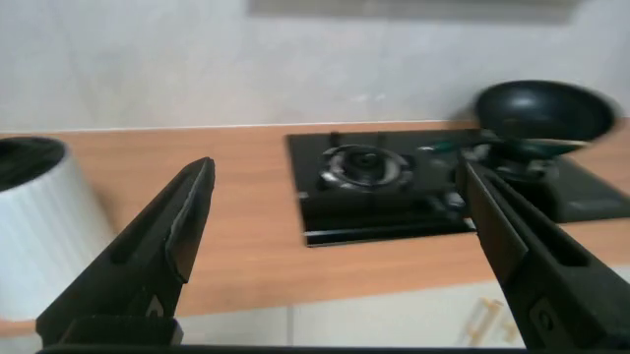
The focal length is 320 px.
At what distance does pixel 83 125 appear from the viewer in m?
0.853

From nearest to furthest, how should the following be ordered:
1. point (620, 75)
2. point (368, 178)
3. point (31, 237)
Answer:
point (31, 237) < point (368, 178) < point (620, 75)

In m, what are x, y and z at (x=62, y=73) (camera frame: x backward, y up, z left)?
(-0.773, 0.250, 0.609)

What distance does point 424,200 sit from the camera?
66.5 centimetres

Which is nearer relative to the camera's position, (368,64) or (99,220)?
(99,220)

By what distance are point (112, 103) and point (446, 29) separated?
90.8cm

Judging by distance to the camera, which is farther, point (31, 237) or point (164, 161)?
point (164, 161)

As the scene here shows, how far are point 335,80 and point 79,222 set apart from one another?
2.243 ft

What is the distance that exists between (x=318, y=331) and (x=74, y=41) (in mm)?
833

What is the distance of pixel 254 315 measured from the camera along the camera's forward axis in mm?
491

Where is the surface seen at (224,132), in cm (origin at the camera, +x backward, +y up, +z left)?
(-87.7, 12.0, 24.1)

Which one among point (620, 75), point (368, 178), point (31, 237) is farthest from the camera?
point (620, 75)

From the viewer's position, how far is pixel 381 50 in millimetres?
870

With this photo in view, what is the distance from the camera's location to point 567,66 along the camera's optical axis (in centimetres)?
98.2

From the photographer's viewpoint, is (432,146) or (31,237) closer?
(31,237)

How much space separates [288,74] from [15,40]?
62.4cm

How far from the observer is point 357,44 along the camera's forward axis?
850 millimetres

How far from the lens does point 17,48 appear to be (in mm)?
729

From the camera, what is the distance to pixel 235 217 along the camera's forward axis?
23.02 inches

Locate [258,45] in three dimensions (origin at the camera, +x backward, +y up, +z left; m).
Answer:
(-0.810, 0.330, 0.138)

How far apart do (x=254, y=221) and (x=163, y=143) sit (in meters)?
0.398

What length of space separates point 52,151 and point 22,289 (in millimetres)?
180

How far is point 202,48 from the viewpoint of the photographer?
791mm
